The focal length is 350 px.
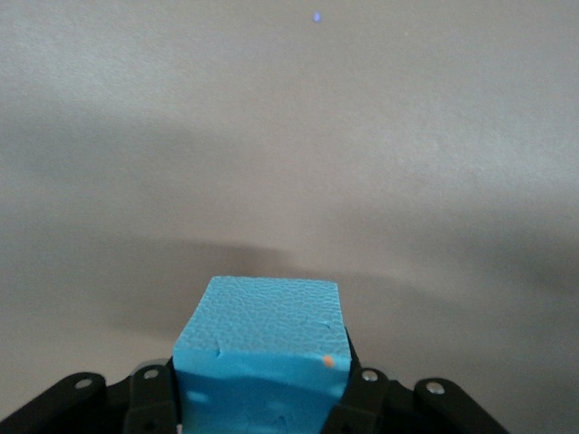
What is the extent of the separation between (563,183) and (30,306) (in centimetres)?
36.0

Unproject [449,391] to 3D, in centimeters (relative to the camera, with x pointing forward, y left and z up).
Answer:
(10.4, -4.7, -5.1)

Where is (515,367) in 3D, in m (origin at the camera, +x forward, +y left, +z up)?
(0.245, -0.157, -0.104)

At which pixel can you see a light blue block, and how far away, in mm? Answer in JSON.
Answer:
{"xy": [262, 357], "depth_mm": 108}

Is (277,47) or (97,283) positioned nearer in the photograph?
(277,47)

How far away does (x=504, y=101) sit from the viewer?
211 millimetres

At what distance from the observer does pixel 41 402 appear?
0.097 m

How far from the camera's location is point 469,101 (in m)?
0.211

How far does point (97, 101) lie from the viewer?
21.1cm

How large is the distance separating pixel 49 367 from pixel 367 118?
0.276m

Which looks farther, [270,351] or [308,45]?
[308,45]

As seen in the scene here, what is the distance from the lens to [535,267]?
0.758ft

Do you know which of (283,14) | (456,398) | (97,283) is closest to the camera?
(456,398)

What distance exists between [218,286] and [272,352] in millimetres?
50

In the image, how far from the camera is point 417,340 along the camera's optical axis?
241mm

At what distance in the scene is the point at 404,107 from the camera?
0.211 m

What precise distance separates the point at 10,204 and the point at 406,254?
10.15 inches

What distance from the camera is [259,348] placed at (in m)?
0.110
